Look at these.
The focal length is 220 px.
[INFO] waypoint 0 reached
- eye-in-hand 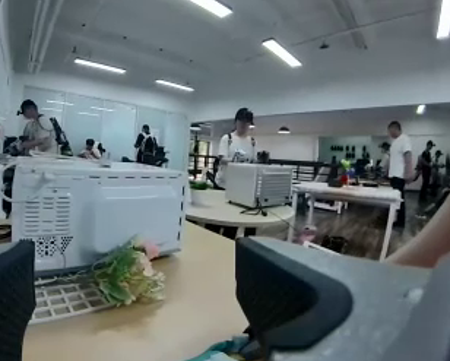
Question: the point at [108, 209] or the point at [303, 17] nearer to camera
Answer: the point at [108, 209]

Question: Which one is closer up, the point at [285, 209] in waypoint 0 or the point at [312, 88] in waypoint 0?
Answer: the point at [285, 209] in waypoint 0

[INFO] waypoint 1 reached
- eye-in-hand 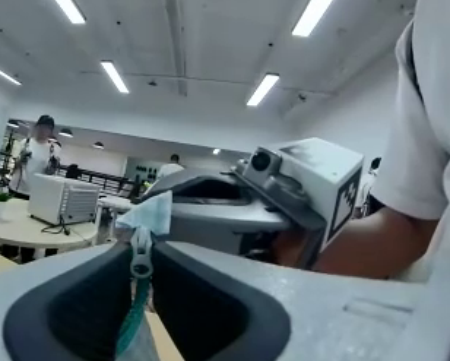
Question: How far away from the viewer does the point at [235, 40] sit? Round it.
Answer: 3.3 m

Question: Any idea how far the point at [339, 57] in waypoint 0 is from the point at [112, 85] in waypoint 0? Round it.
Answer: 5.7 m

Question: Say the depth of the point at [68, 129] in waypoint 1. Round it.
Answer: 4.5 m

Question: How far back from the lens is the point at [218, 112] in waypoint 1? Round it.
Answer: 5.6 m

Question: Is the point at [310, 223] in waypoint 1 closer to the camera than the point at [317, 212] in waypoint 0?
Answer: yes

